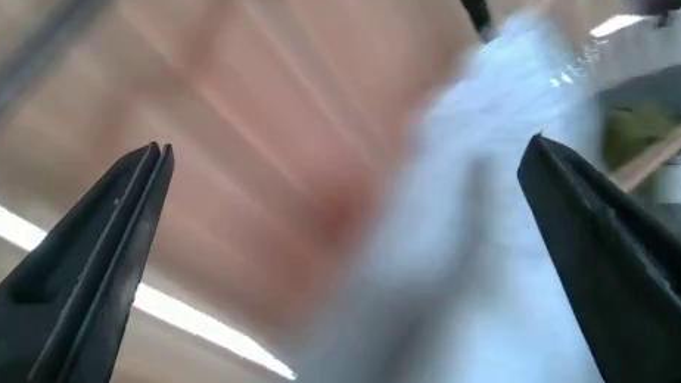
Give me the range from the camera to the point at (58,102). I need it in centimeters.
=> 51.2 centimeters.
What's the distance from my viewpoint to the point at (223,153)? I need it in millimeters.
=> 667 millimeters.
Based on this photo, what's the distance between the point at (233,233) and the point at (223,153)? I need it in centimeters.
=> 14.2 centimeters.
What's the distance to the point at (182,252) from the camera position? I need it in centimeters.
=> 68.7 centimeters.
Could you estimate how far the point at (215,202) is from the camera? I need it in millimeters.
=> 689 millimeters.
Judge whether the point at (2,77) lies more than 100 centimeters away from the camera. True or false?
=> False.
